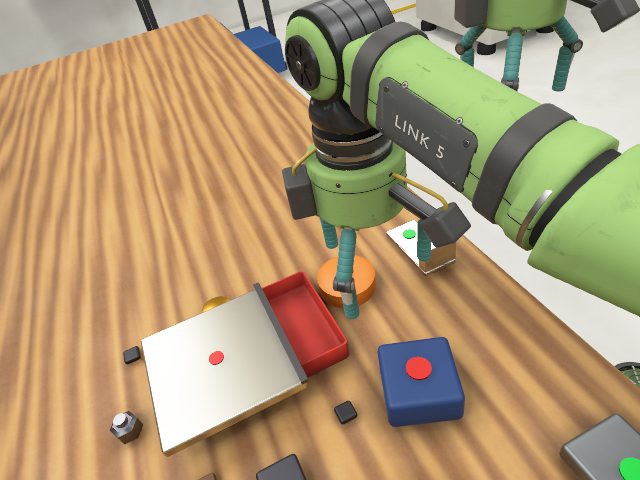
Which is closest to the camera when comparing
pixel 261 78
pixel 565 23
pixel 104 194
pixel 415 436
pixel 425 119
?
pixel 425 119

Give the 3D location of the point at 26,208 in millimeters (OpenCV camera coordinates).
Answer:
(-676, -73, 1080)

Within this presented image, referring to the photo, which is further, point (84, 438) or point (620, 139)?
point (620, 139)

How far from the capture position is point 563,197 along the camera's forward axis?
0.214m

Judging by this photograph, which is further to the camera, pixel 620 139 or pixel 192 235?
pixel 620 139

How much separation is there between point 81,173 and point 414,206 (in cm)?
105.1

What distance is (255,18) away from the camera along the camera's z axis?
176.22 inches

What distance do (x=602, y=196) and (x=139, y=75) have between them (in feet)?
5.546

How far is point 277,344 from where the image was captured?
1.996 ft

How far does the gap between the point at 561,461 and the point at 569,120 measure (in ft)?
1.413

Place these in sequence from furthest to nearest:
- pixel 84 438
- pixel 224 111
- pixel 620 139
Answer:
pixel 620 139, pixel 224 111, pixel 84 438

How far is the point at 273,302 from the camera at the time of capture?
0.740 m

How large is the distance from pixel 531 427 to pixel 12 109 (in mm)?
1763

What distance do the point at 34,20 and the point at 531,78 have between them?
378.1 cm

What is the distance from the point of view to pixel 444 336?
647 millimetres

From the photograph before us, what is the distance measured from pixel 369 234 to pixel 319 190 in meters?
0.456

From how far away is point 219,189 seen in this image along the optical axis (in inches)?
39.75

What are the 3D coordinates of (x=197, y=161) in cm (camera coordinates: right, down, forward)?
(-29.1, -18.6, 111.4)

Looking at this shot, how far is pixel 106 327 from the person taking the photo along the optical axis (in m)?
0.762

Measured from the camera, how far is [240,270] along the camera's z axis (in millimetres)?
811

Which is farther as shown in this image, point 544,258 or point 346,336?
point 346,336

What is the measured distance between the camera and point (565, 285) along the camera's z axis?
1636 millimetres

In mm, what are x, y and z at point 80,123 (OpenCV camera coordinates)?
(-711, -346, 1392)
